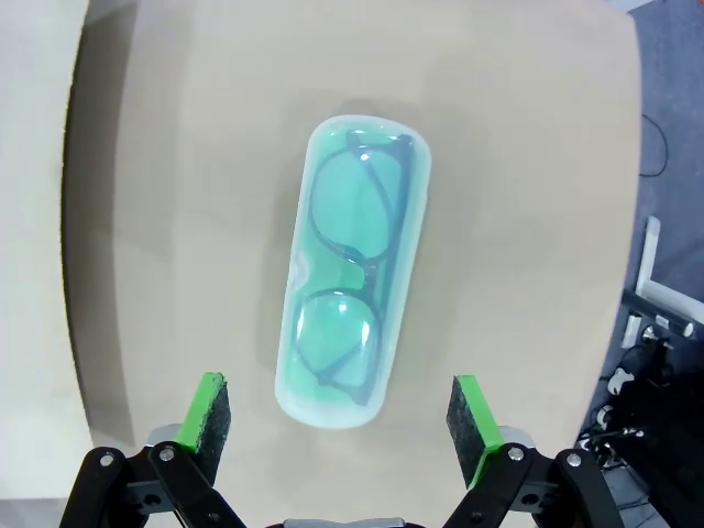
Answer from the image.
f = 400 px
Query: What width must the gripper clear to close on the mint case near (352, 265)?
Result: Approx. 7.1 cm.
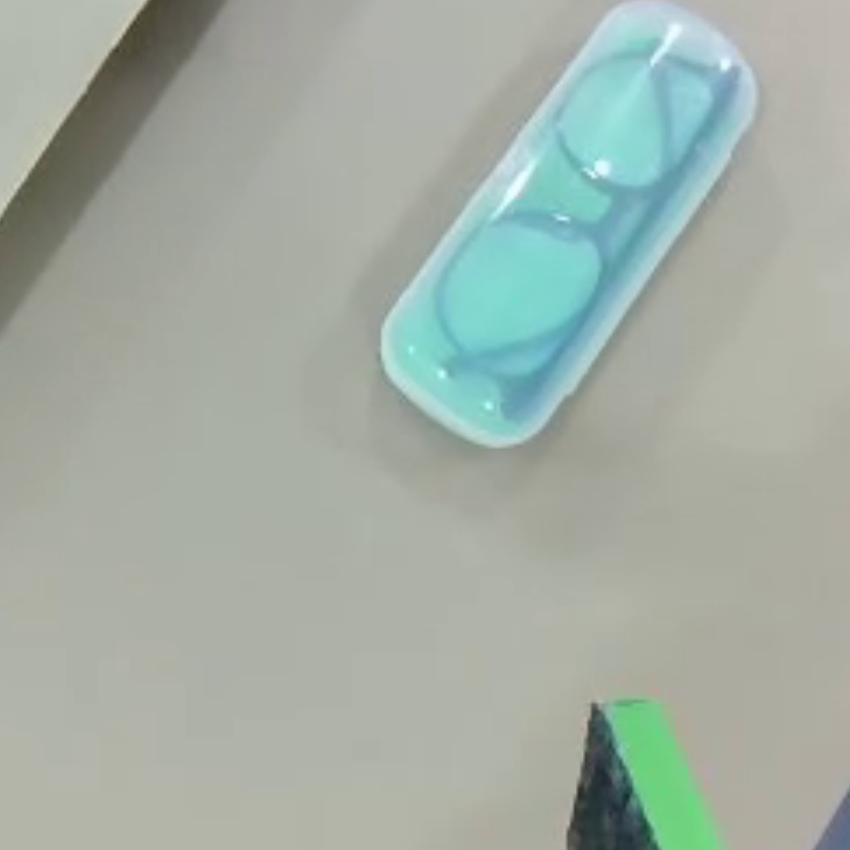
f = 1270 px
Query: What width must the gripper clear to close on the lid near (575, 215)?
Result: Approx. 6.2 cm.
